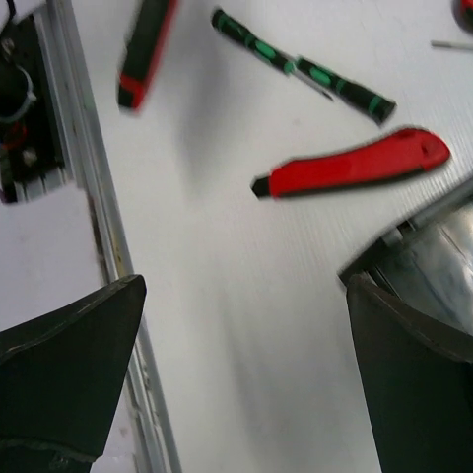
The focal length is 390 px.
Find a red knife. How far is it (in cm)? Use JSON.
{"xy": [409, 152], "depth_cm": 28.9}
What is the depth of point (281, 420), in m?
0.33
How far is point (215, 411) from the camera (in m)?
0.34
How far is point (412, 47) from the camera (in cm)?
31.6
